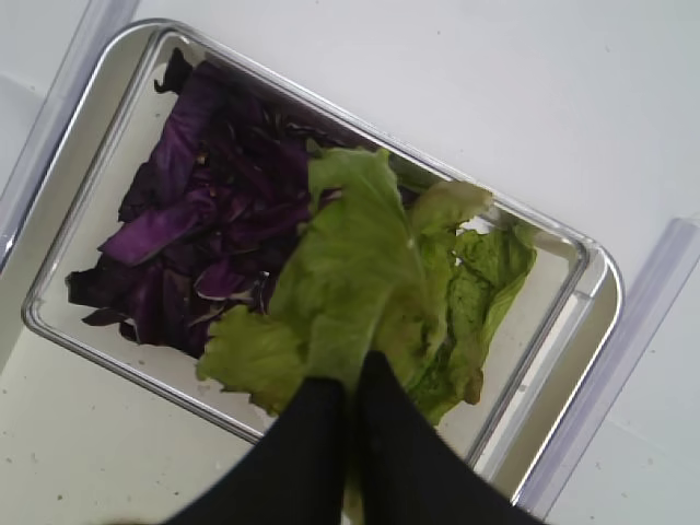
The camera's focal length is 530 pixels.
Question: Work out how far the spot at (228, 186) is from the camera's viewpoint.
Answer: I'd say 0.24 m.

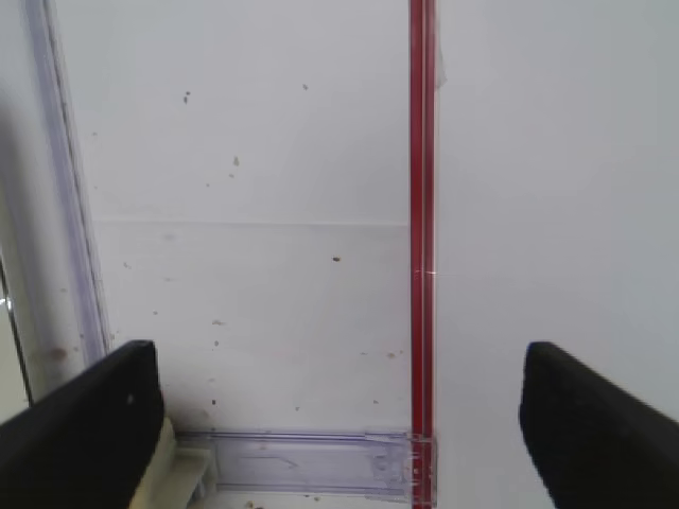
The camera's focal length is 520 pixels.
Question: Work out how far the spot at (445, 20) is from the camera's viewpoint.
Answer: I'd say 0.21 m.

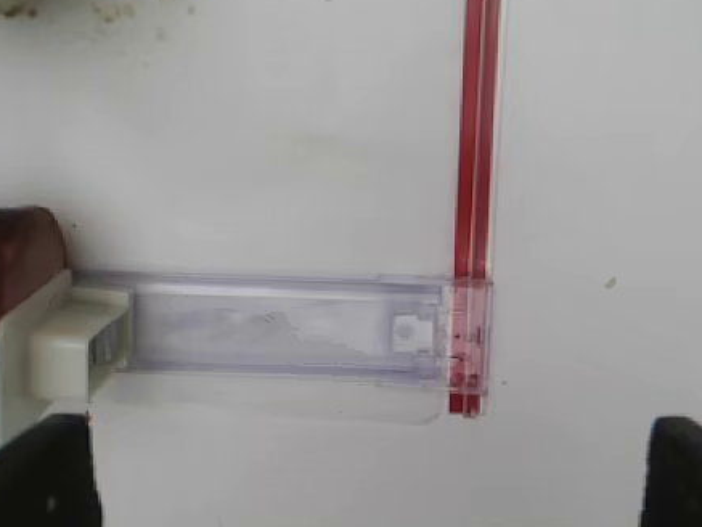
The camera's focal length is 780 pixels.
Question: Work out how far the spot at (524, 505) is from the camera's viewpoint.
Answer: I'd say 0.27 m.

